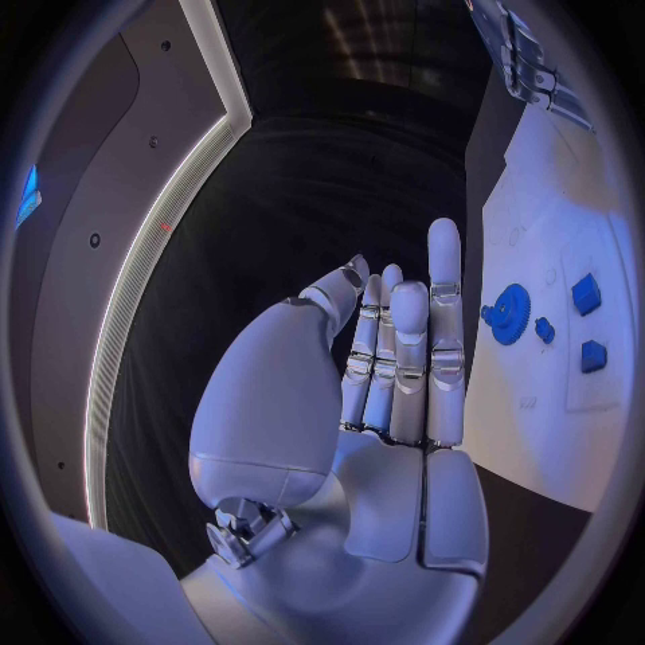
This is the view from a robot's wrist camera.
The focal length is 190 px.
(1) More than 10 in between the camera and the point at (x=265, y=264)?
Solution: yes
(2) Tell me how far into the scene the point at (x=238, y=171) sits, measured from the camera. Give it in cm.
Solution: 93.2 cm
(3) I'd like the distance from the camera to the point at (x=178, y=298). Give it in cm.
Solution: 80.0 cm
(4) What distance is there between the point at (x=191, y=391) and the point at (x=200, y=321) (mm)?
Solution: 259 mm
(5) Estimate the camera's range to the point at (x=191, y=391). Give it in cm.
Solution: 66.2 cm
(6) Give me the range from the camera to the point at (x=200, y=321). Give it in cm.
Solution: 72.3 cm
